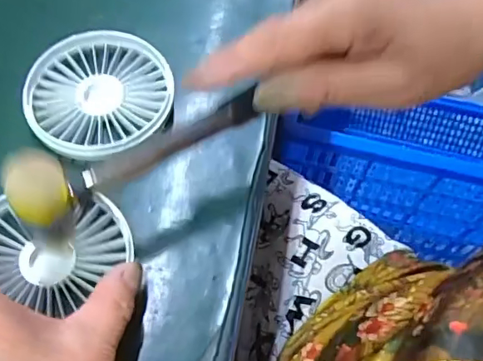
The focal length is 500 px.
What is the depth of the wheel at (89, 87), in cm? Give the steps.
Endpoints: (21, 95), (174, 95)
True size: about 9.2 cm
Size in pixels = 174 - 21 = 153 px
Depth = focal length * true size / size in pixels = 500 * 9.2 / 153 = 30.1 cm
